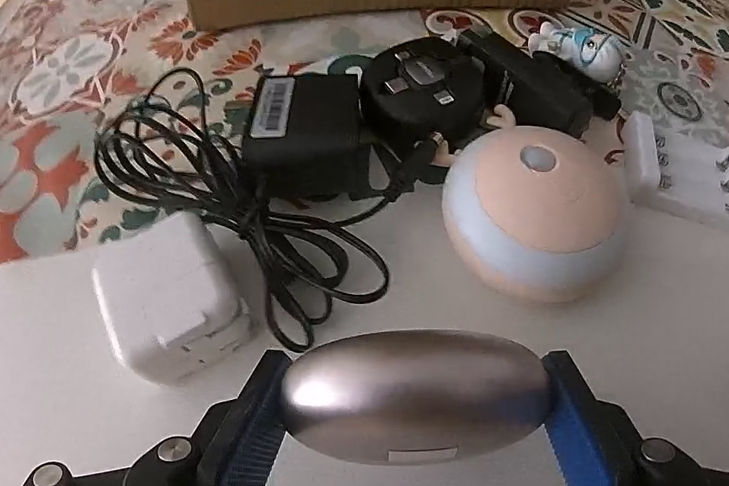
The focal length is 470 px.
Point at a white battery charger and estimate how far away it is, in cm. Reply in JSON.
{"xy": [695, 175], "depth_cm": 20.0}
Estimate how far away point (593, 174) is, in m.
0.158
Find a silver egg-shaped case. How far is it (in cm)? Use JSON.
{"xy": [417, 396], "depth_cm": 9.0}
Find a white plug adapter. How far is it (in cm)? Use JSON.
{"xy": [169, 305], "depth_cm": 12.5}
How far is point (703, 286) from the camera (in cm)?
17.4
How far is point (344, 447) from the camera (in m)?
0.093
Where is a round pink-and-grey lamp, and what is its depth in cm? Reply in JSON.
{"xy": [535, 217], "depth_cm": 14.7}
